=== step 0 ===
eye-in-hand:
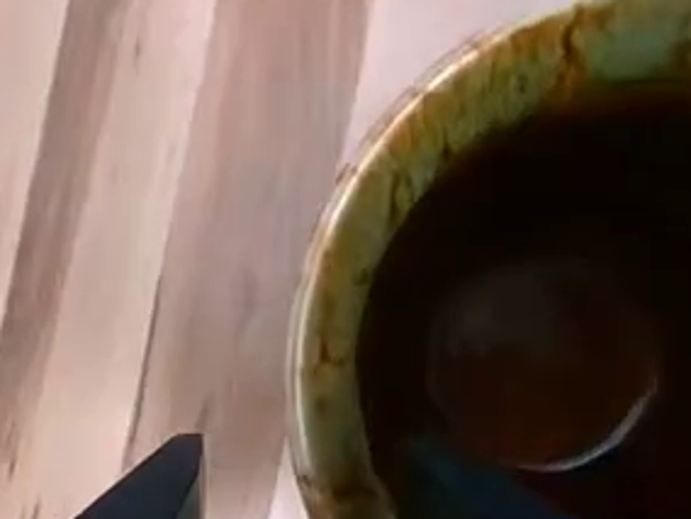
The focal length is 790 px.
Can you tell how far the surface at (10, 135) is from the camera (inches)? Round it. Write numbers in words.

nine inches

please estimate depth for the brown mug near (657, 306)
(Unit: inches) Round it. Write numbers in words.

seven inches

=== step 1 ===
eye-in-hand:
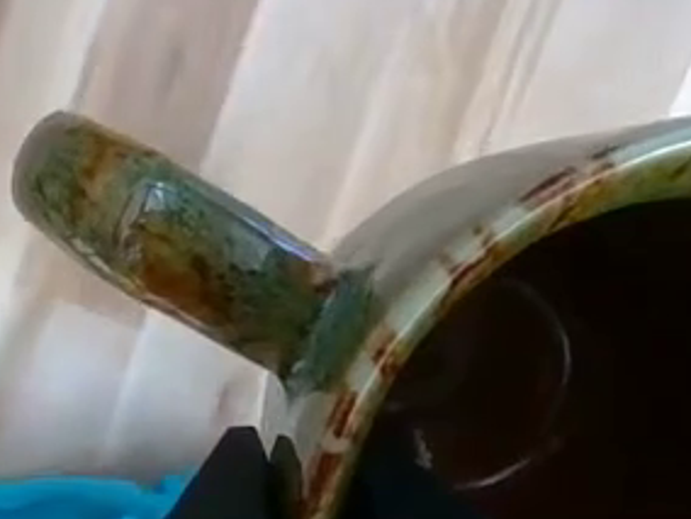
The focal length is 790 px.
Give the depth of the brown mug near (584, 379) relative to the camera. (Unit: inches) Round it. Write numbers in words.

seven inches

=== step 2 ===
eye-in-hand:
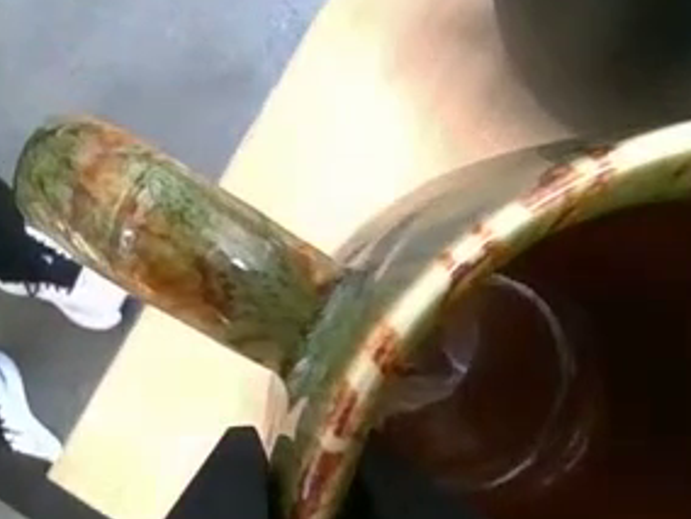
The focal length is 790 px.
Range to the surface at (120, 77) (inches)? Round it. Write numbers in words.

fifty-one inches

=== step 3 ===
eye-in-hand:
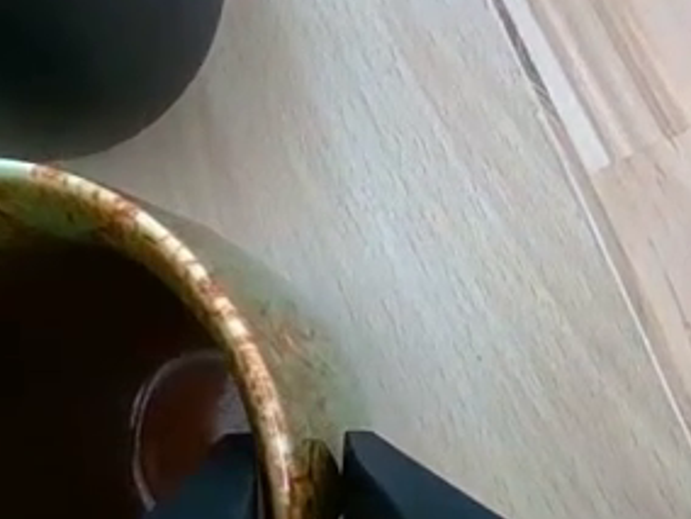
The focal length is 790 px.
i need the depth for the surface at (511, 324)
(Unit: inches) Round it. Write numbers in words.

eight inches

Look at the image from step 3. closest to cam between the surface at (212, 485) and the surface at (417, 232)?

the surface at (212, 485)

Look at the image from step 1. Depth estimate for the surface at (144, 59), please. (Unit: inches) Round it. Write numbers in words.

ten inches

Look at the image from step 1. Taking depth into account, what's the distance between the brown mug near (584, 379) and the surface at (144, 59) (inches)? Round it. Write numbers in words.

six inches

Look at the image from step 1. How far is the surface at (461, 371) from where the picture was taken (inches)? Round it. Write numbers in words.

six inches

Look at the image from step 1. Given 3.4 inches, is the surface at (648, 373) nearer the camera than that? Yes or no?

no

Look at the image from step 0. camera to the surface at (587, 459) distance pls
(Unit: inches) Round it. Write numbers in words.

eight inches

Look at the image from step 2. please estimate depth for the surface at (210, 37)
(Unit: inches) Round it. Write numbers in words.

fifty-one inches

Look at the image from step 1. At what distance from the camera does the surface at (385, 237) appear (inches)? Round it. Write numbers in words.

four inches

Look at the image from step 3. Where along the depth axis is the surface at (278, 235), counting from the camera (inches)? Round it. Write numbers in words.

eight inches

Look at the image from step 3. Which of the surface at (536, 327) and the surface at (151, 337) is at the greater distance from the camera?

the surface at (536, 327)

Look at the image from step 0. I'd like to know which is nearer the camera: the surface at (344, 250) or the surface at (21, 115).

the surface at (344, 250)

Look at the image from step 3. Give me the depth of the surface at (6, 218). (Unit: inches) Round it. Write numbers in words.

four inches

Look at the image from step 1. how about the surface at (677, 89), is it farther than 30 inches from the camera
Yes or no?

no

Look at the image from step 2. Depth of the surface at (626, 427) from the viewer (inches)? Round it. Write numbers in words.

six inches

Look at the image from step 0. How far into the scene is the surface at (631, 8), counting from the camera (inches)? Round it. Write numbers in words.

four inches

